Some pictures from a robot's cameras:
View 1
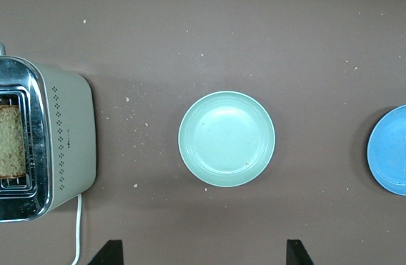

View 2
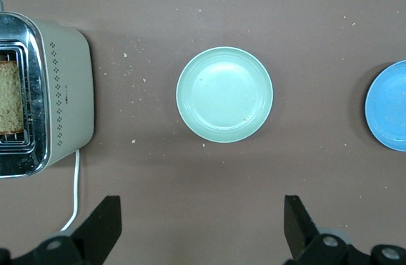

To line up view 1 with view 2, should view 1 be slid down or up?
Up
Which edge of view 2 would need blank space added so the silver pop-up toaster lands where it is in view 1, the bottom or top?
Top
